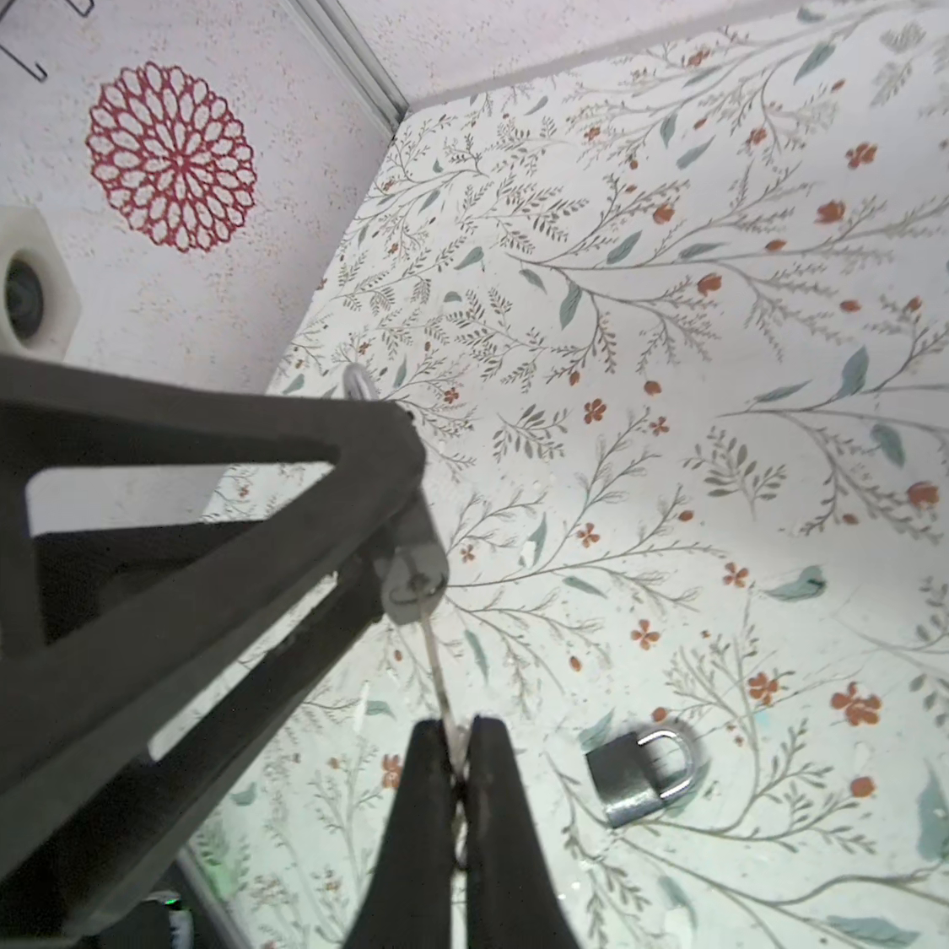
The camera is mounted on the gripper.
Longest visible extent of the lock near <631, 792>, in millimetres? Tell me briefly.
The span of the lock near <631, 792> along its longest direction is 49 millimetres.
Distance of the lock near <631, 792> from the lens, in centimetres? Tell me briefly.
The z-distance from the camera to the lock near <631, 792> is 26.5 centimetres.
